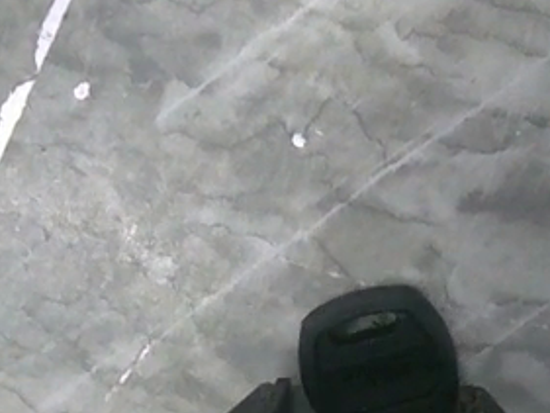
Q1. Tell me if the point at (406, 134) is beyond 30 cm from the camera. (yes/no)
A1. no

Q2. Tell me if the point at (143, 259) is beyond 23 cm from the camera. (yes/no)
A2. no

Q3. Tell me if the point at (392, 400) is beyond 20 cm from the camera. (yes/no)
A3. no

Q4. Tell me if the point at (75, 408) is beyond 7 cm from the camera. (yes/no)
A4. yes

Q5. Tell me if the point at (91, 177) is beyond 30 cm from the camera. (yes/no)
A5. no

Q6. Tell me if the point at (547, 222) is beyond 8.1 cm from the camera. (yes/no)
A6. yes

